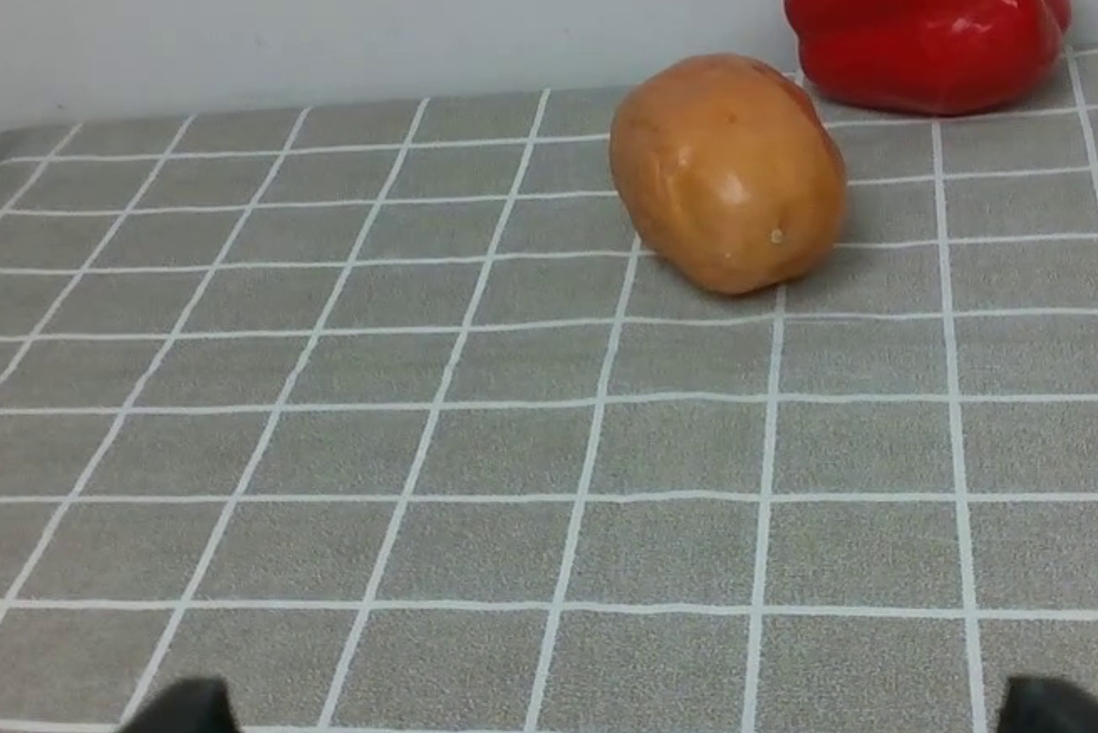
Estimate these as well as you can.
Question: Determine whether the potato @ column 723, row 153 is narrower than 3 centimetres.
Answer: No

